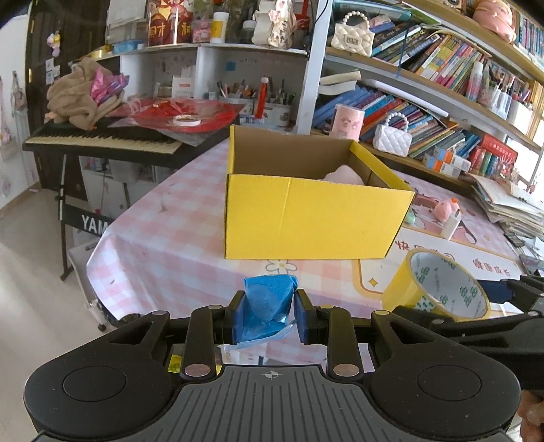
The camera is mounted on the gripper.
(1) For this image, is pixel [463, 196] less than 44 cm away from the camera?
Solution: Nope.
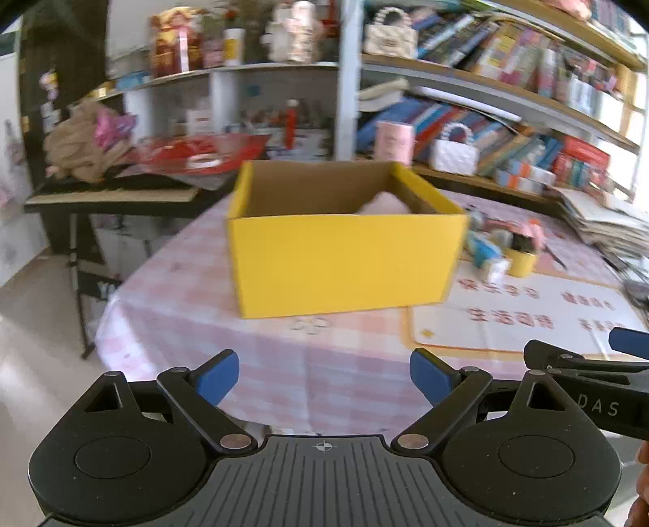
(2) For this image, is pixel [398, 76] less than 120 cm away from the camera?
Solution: Yep.
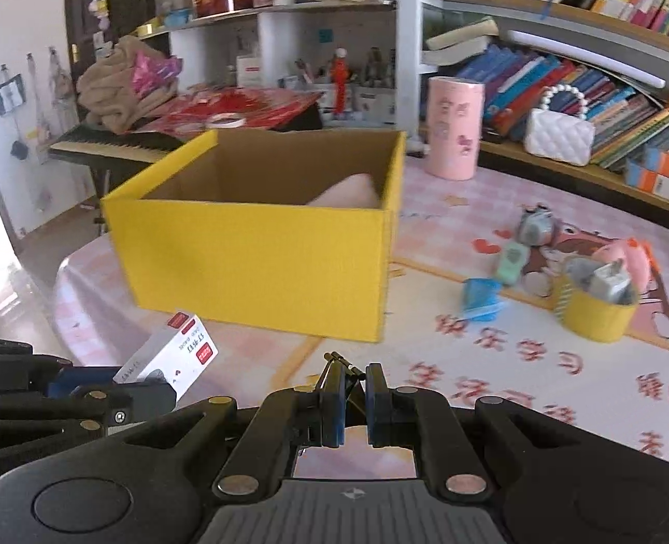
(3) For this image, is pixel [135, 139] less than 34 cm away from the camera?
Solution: Nope.
